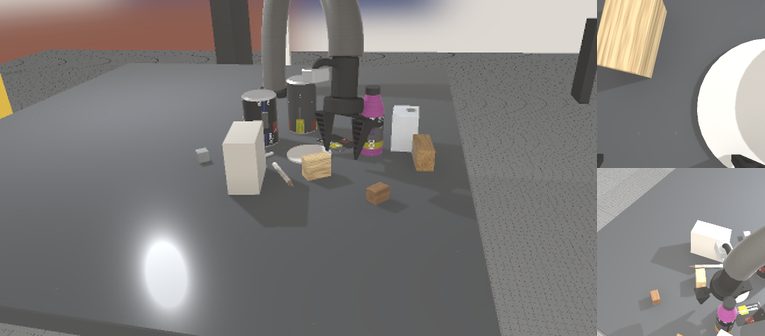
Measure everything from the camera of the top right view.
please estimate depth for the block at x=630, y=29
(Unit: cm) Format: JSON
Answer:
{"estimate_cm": 12.5}
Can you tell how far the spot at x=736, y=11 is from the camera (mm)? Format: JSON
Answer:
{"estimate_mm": 161}
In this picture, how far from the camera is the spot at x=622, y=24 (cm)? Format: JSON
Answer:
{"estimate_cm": 12.6}
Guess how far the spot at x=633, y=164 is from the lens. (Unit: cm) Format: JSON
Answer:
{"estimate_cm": 16.3}
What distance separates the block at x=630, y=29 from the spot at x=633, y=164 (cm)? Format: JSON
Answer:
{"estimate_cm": 9.3}
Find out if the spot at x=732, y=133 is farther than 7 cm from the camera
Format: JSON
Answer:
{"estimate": true}
